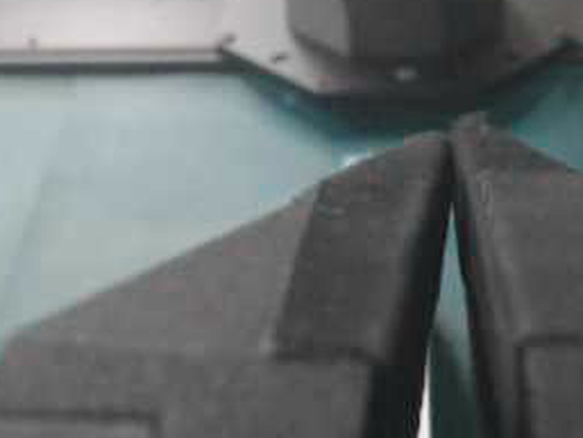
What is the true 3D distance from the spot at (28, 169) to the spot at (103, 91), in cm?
5.8 centimeters
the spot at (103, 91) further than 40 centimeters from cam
Yes
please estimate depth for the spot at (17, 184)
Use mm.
625 millimeters
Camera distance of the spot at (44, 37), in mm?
735 millimeters
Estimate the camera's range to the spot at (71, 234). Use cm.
58.2 centimeters
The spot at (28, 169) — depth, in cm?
63.6 centimeters
